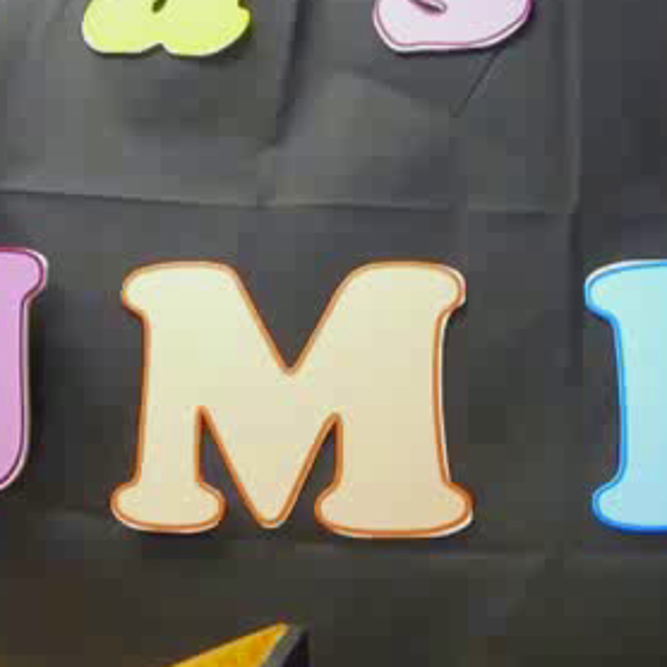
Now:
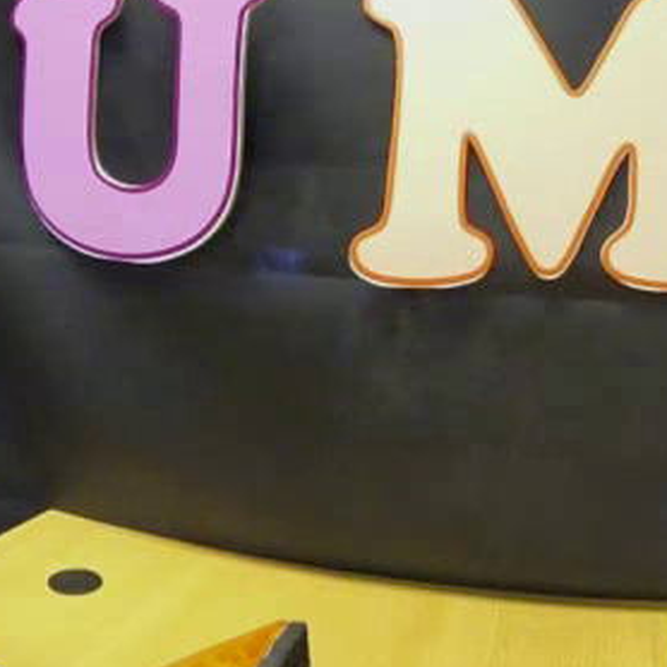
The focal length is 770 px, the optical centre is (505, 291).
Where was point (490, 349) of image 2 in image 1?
[232, 579]
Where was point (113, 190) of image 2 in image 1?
out of view
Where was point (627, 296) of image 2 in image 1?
[340, 540]
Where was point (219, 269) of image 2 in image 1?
[26, 502]
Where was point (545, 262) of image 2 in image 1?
[267, 514]
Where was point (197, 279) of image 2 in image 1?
[12, 508]
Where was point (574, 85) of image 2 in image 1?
[289, 364]
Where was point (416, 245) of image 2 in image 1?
[162, 498]
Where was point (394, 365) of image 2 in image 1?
[161, 587]
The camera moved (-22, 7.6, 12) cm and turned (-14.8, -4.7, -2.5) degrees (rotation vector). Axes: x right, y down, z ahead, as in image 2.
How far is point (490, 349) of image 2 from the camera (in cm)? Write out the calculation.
Same point in image 1: (232, 579)
Lens distortion: too large to triangulate
Estimated depth ≈ 67.8 cm
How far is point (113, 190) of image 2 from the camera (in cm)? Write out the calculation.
Same point in image 1: out of view, so can't triangulate
Estimated depth ≈ 66.1 cm
